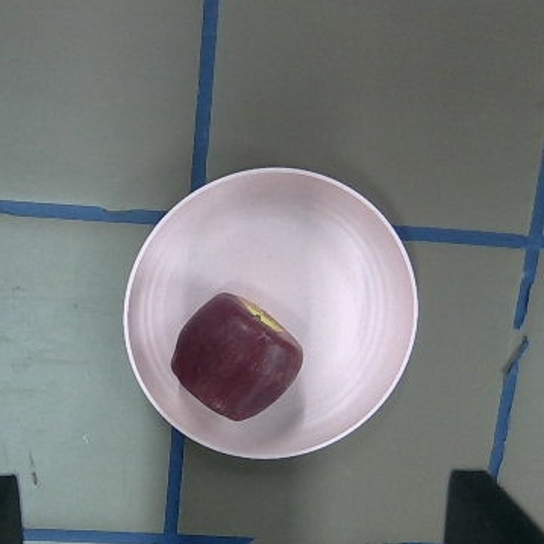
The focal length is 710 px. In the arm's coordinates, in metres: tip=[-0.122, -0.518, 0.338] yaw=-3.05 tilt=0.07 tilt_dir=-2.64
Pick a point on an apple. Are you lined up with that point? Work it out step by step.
Apple: at (237, 359)
Spot straight below the gripper: (175, 291)
Offset right in the picture ~ 0.033 m
Offset up in the picture ~ -0.032 m
Picture right, in the arm's axes = (cos(yaw), sin(yaw)) = (cos(-3.05), sin(-3.05)) = (-0.996, -0.091)
Picture up, in the arm's axes = (-sin(yaw), cos(yaw)) = (0.091, -0.996)
Move = offset right * picture right + offset up * picture up = 0.033 * (-0.996, -0.091) + (-0.032) * (0.091, -0.996) = (-0.036, 0.029) m
Goal = tip + move = (-0.122, -0.518) + (-0.036, 0.029) = (-0.158, -0.489) m
Length of the move = sqrt((-0.036)**2 + 0.029**2) = 0.046 m
Lined up (within 0.02 m)? 0.046 >= 0.02, so no
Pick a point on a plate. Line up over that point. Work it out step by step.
Plate: at (291, 240)
Spot straight below the gripper: (175, 291)
Offset right in the picture ~ 0.079 m
Offset up in the picture ~ 0.034 m
Picture right, in the arm's axes = (cos(yaw), sin(yaw)) = (cos(-3.05), sin(-3.05)) = (-0.996, -0.091)
Picture up, in the arm's axes = (-sin(yaw), cos(yaw)) = (0.091, -0.996)
Move = offset right * picture right + offset up * picture up = 0.079 * (-0.996, -0.091) + 0.034 * (0.091, -0.996) = (-0.076, -0.041) m
Goal = tip + move = (-0.122, -0.518) + (-0.076, -0.041) = (-0.198, -0.559) m
Length of the move = sqrt((-0.076)**2 + (-0.041)**2) = 0.086 m
Lined up before moving (within 0.02 m)? 0.086 >= 0.02, so no
